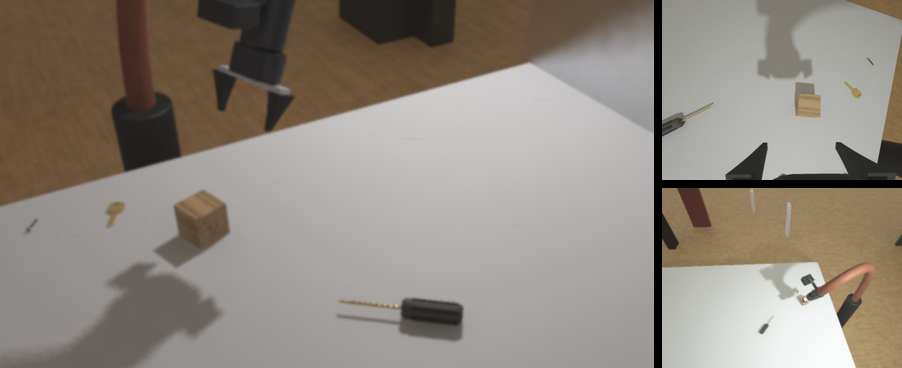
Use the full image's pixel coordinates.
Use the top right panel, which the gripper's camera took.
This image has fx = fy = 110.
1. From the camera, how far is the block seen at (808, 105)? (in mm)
about 215 mm
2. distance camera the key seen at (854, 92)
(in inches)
about 10.2 in
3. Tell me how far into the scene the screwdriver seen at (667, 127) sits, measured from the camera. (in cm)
about 23.1 cm
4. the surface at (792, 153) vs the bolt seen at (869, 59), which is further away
the bolt seen at (869, 59)
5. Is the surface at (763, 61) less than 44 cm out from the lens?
yes
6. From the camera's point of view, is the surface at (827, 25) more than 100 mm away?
yes
